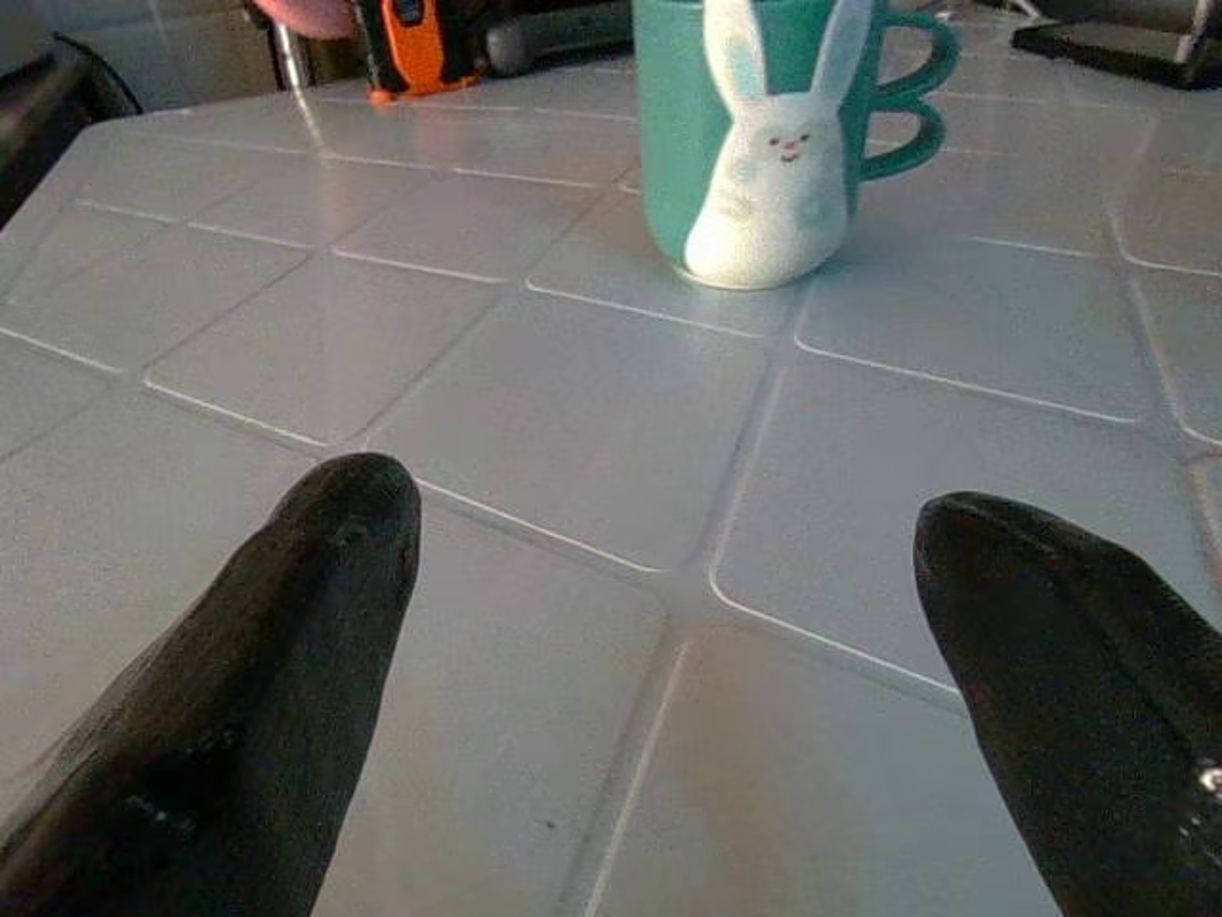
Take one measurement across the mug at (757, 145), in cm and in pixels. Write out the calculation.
Real size ≈ 10.5 cm
Opposite edges: (642, 145), (940, 145)
Size in the image = 940 − 642 = 298 px
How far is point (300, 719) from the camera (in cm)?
6.6
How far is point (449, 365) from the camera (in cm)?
24.9
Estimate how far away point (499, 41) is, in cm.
53.3
